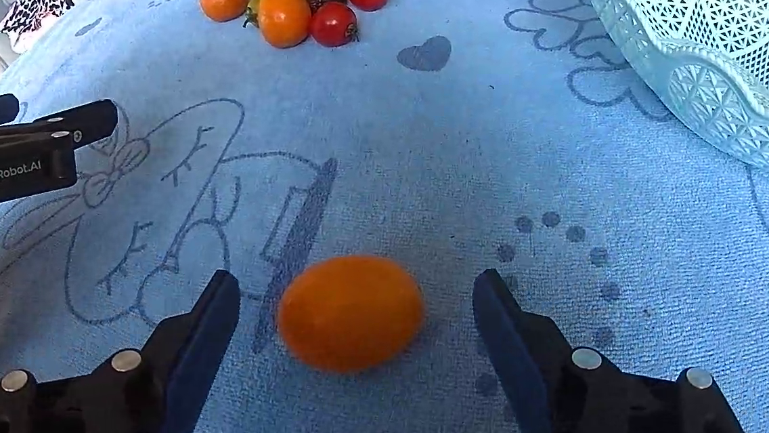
Input: In terms of width, is the loose orange fruit at column 351, row 314 smaller than 88 mm? Return JSON.
Output: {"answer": true}
Input: To get to the loose orange fruit at column 351, row 314, what vertical direction in the photo does the blue towel at column 426, row 148 need to move in? Return JSON.
Output: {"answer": "down"}
Input: Judging by depth from the camera, is the blue towel at column 426, row 148 farther or closer than the loose orange fruit at column 351, row 314? Return JSON.
Output: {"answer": "farther"}
